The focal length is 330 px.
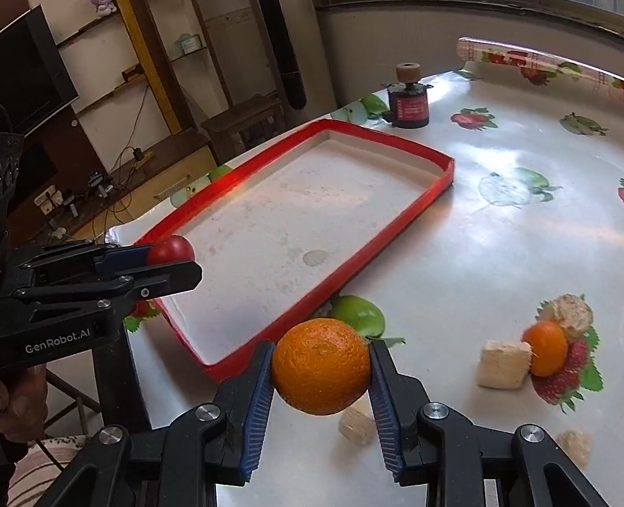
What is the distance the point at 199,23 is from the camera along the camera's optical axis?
152.1 centimetres

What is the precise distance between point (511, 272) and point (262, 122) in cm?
176.7

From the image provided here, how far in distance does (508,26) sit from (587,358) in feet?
4.667

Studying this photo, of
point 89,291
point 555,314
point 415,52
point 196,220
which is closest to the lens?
point 89,291

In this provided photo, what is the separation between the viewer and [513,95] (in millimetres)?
464

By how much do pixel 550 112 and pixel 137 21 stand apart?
2042mm

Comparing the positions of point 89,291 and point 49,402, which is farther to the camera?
point 49,402

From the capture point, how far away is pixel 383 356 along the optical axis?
0.102 m

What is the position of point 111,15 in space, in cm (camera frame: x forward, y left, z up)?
(129.8, 117.5, 140.1)

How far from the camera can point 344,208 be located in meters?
0.327

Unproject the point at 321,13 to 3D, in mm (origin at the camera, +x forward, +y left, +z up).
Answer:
(1742, -53, 1562)

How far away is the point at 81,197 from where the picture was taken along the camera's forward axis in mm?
1603

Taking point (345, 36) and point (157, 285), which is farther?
point (345, 36)

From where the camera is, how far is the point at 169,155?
1714mm

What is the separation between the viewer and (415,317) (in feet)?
0.748

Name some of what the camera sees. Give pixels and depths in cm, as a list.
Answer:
- orange [321,366]: 10.1 cm
- tabletop [515,237]: 25.5 cm

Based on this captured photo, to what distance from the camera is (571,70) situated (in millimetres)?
352

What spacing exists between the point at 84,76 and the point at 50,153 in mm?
503
